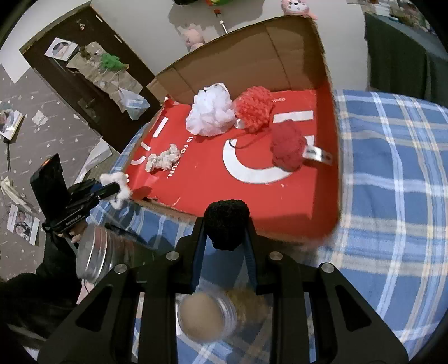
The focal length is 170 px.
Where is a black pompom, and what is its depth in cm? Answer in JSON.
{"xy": [226, 219], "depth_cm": 10.4}
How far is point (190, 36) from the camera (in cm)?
89.0
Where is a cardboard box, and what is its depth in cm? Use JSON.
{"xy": [277, 53], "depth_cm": 21.4}
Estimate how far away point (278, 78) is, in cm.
25.6
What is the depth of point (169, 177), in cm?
31.0
